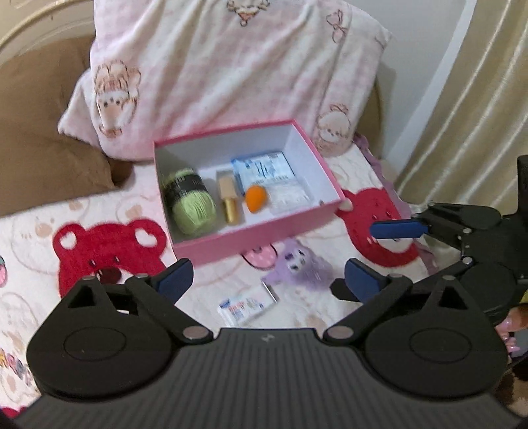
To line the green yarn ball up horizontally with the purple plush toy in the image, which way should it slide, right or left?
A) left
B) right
B)
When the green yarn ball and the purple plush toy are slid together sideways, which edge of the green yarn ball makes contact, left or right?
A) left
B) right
B)
